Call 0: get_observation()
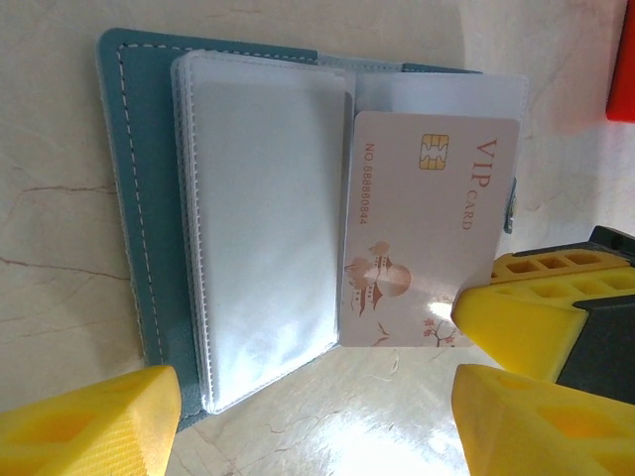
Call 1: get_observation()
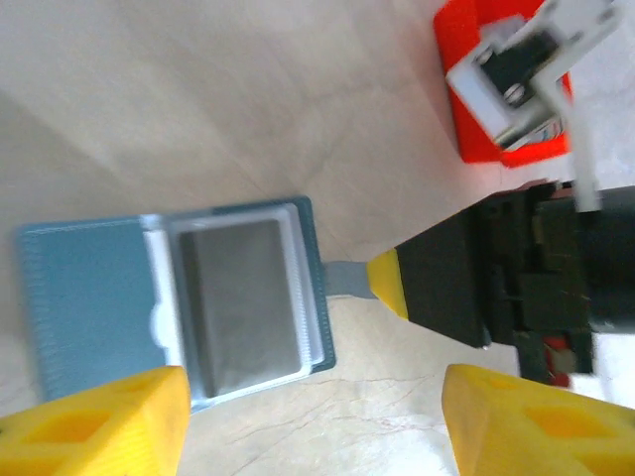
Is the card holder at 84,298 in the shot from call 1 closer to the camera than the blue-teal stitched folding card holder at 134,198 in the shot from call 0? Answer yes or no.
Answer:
No
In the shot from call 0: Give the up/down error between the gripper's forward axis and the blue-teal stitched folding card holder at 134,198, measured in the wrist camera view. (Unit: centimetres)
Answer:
4.2 centimeters up
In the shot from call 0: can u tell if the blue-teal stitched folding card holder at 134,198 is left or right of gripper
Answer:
Left
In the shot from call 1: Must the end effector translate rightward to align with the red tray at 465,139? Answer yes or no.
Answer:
Yes
